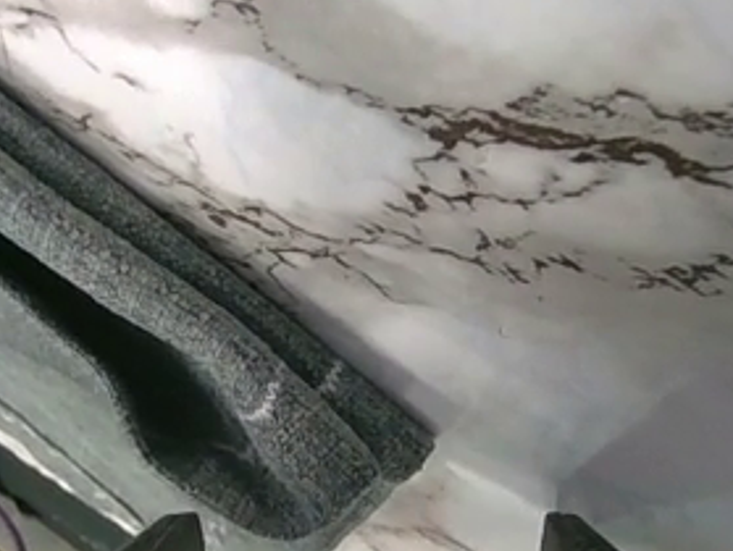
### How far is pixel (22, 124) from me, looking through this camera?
0.159 metres

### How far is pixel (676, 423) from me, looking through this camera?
0.112 metres

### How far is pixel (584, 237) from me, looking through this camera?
0.100 metres

